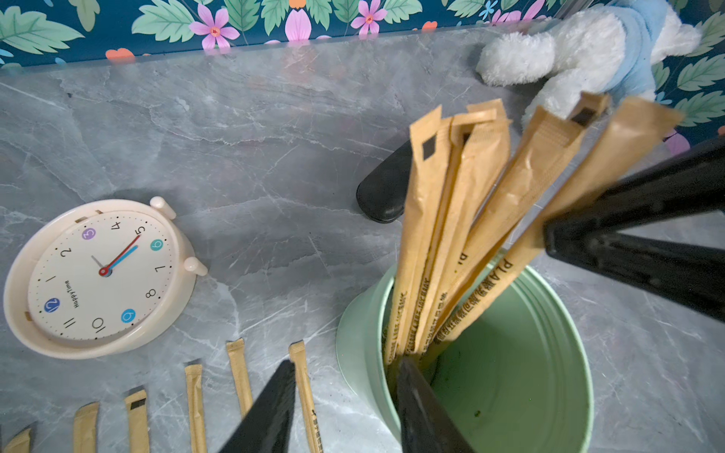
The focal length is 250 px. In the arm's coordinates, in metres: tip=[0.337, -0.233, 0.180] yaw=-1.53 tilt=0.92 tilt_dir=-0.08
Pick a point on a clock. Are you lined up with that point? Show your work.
Clock: at (97, 275)
Spot straight below the gripper: (324, 362)
Error right in the picture ≈ -0.197 m
Error up in the picture ≈ 0.064 m
Picture right, in the arm's axes = (cos(yaw), sin(yaw)) = (cos(-1.53), sin(-1.53)) = (0.041, -0.999)
Picture up, in the arm's axes = (-sin(yaw), cos(yaw)) = (0.999, 0.041)
Move = error right × picture right + error up × picture up = -0.197 × (0.041, -0.999) + 0.064 × (0.999, 0.041) = (0.056, 0.199) m
Goal = tip + move = (0.337, -0.233) + (0.056, 0.199) = (0.393, -0.034) m
Distance to move = √(0.056² + 0.199²) = 0.207 m
Lined up (within 0.02 m)? 0.207 ≥ 0.02, so no
